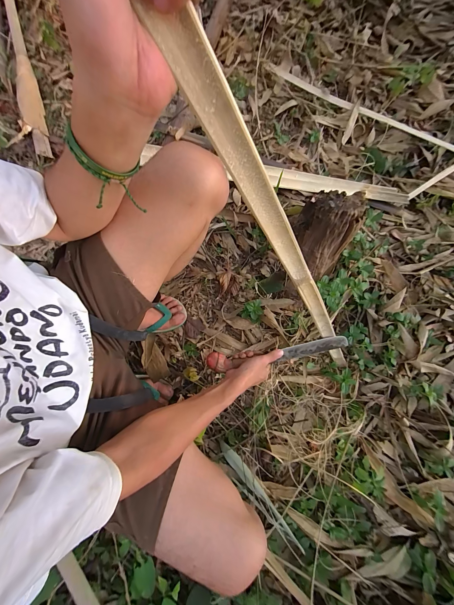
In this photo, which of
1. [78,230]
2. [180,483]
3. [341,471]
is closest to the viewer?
[78,230]

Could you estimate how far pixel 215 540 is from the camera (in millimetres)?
345

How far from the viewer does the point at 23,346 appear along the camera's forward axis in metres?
0.30

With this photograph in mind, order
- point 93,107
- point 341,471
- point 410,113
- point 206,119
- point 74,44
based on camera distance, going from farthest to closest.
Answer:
point 410,113 > point 341,471 > point 206,119 > point 93,107 > point 74,44

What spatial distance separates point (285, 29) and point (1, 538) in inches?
61.83

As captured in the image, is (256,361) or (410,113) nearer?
(256,361)

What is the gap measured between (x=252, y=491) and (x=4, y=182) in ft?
2.41

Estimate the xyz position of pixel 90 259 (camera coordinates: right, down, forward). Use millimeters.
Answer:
(-214, -68, 372)

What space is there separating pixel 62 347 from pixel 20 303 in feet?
0.28

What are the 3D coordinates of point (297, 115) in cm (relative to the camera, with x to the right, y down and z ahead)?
(25.1, -66.6, 84.0)

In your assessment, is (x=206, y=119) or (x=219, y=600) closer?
(x=206, y=119)

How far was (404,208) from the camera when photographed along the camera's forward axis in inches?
33.05

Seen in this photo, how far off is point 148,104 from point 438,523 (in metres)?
0.97

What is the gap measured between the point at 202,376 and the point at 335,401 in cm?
38.9

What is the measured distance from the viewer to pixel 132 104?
173 mm

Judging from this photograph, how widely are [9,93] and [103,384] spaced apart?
1.16 metres

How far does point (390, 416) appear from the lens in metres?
0.68

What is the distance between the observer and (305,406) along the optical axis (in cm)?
67.6

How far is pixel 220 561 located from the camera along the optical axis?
0.34m

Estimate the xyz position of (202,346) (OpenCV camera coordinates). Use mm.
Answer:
(-73, 127, 688)

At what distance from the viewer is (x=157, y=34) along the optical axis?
159 millimetres

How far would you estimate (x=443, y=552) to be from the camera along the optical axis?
602mm

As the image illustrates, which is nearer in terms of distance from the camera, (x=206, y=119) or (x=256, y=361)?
(x=206, y=119)
